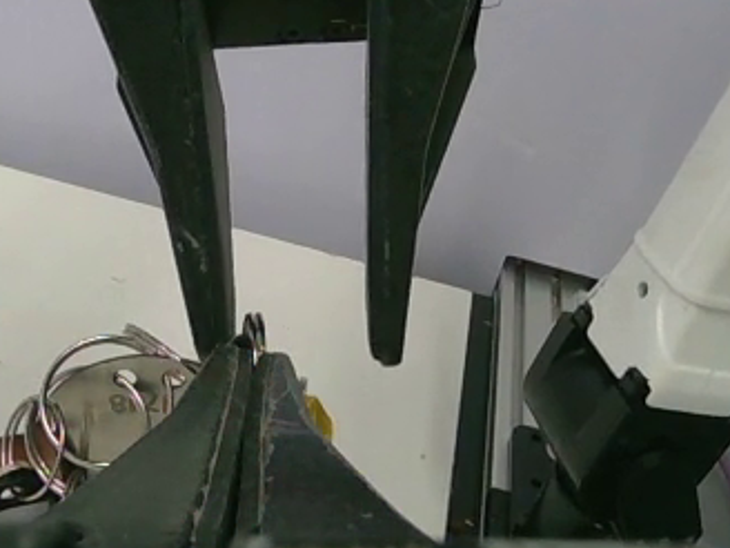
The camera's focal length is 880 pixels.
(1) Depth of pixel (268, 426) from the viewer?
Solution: 10.5 centimeters
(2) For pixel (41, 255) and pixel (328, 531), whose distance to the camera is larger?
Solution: Pixel (41, 255)
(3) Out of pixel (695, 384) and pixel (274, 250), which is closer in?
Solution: Pixel (695, 384)
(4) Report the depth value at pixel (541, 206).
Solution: 71.6 centimeters
